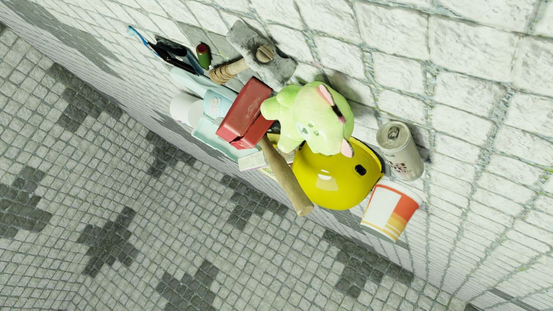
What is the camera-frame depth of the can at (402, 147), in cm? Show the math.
Opposite edges: (387, 121), (413, 181)
True span parallel to the image plane ≈ 11.0 cm
Span in pixels = √((413 − 387)² + (181 − 121)²) = 65 px
Focal length ≈ 400 px
Distance = focal length × true span / span in pixels = 400 × 11.0 / 65 = 67.7 cm
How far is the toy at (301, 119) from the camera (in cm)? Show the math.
Opposite edges: (261, 114), (353, 114)
True span parallel to the image plane ≈ 16.0 cm
Span in pixels = 353 − 261 = 92 px
Distance = focal length × true span / span in pixels = 400 × 16.0 / 92 = 69.6 cm
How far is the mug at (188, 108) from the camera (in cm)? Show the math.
Opposite edges: (171, 101), (202, 116)
True span parallel to the image plane ≈ 11.0 cm
Span in pixels = √((202 − 171)² + (116 − 101)²) = 34 px
Distance = focal length × true span / span in pixels = 400 × 11.0 / 34 = 129.4 cm
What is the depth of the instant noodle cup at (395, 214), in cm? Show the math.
Opposite edges: (402, 186), (377, 237)
True span parallel to the image plane ≈ 14.1 cm
Span in pixels = √((402 − 377)² + (237 − 186)²) = 57 px
Distance = focal length × true span / span in pixels = 400 × 14.1 / 57 = 98.9 cm
